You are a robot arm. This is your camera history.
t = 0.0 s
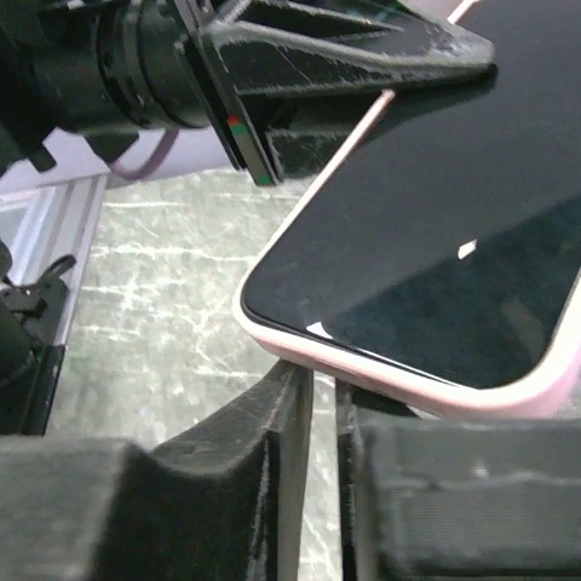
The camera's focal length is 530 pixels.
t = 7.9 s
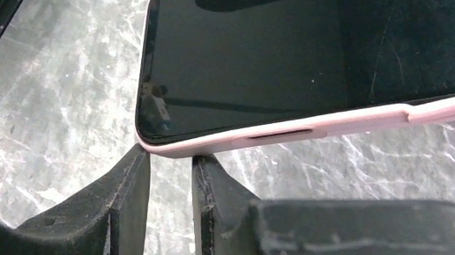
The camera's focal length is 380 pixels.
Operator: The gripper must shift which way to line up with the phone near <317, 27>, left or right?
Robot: right
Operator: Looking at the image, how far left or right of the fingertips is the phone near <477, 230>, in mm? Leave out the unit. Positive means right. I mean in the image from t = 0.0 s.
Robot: 32
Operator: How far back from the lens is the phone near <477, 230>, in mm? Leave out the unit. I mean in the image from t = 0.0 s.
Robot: 105
